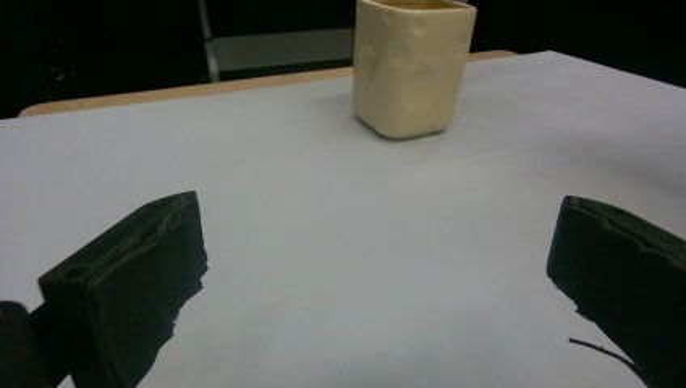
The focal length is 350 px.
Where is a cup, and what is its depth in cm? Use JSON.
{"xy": [413, 33], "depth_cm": 26.8}
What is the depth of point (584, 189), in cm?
27.5
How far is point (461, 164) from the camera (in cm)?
30.0
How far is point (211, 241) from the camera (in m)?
0.215
